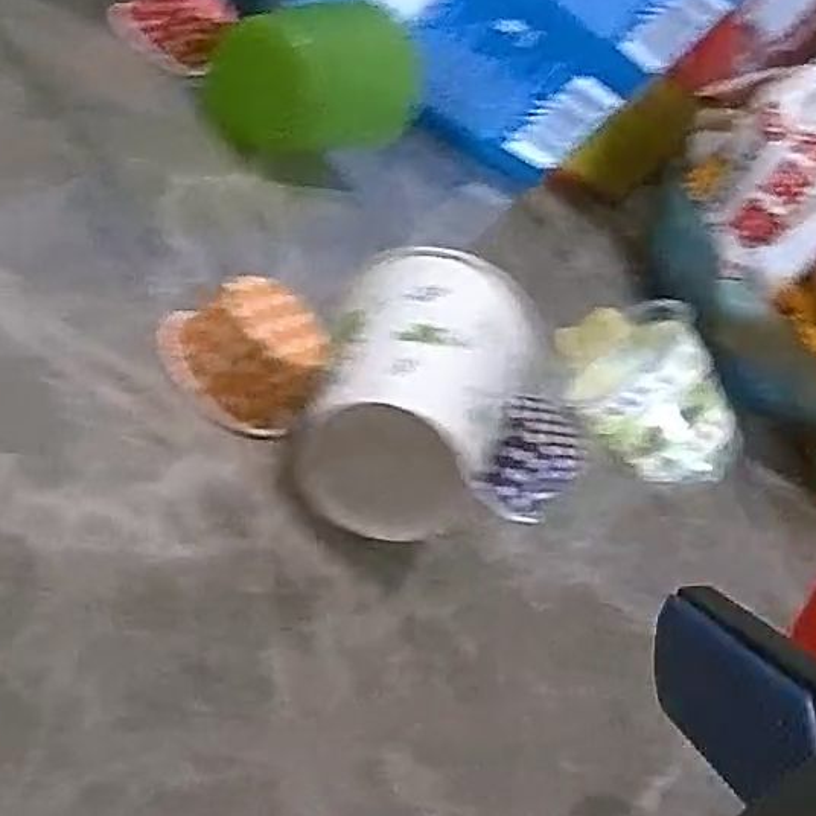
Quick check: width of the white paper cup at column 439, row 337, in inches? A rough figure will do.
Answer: 2 in
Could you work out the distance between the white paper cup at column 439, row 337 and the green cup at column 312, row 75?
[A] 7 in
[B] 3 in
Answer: A
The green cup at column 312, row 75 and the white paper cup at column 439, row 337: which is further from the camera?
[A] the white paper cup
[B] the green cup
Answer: B
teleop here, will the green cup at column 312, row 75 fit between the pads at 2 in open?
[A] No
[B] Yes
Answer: A
